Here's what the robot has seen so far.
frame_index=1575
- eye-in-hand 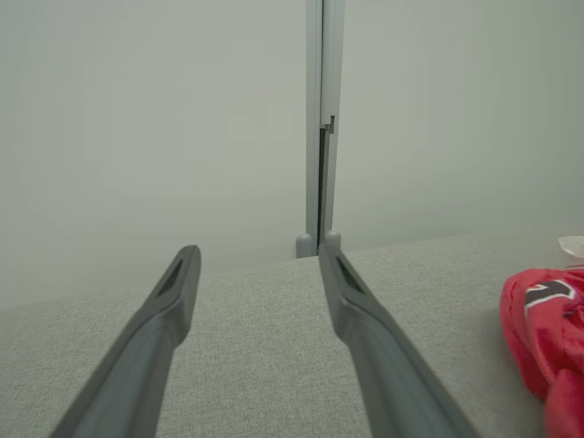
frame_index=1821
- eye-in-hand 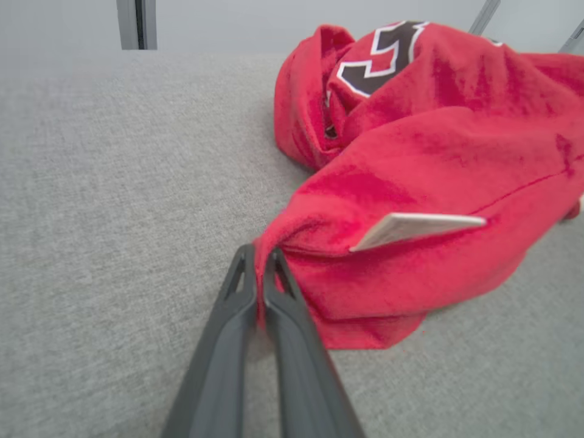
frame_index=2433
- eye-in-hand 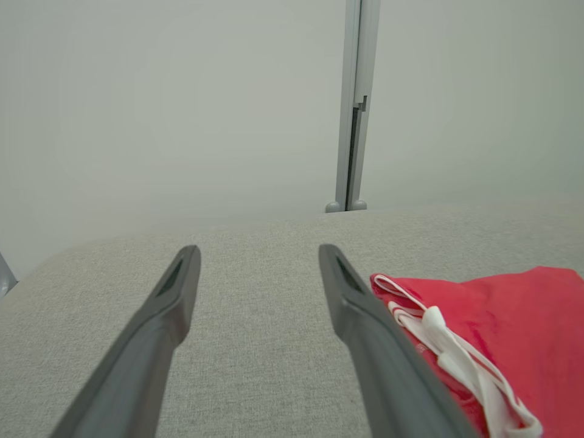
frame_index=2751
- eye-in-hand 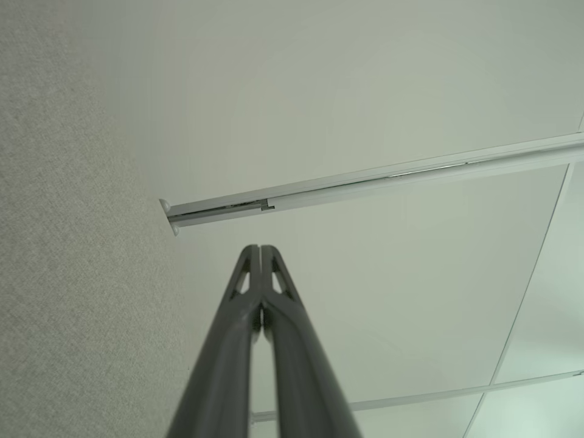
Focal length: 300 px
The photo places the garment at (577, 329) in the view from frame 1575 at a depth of 18cm.
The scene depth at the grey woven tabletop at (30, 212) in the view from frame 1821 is 11cm.
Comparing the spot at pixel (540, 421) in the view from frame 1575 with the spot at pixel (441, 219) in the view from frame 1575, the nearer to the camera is the spot at pixel (540, 421) in the view from frame 1575.
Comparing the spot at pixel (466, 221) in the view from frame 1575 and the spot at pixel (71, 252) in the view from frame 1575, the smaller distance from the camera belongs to the spot at pixel (71, 252) in the view from frame 1575.
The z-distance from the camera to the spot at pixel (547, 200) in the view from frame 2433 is 53cm.
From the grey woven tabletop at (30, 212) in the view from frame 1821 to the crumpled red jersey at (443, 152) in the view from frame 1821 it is 18cm.
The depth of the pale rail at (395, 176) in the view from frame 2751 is 77cm.
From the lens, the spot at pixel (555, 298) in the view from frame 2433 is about 24cm away.
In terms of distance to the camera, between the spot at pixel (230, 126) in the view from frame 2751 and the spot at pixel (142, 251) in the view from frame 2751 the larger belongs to the spot at pixel (230, 126) in the view from frame 2751.
